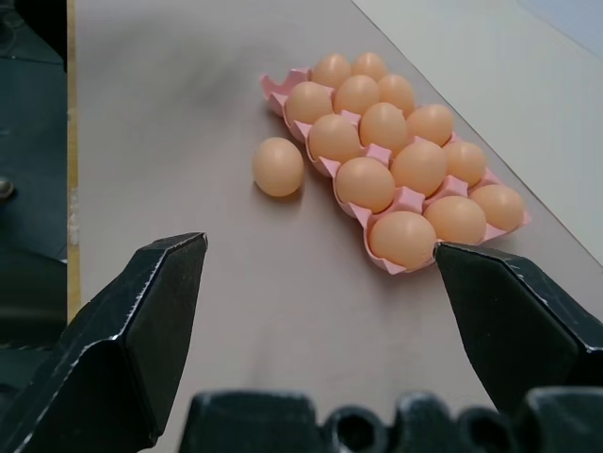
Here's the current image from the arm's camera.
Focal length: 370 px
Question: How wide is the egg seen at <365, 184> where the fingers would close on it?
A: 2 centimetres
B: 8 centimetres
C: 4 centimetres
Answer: C

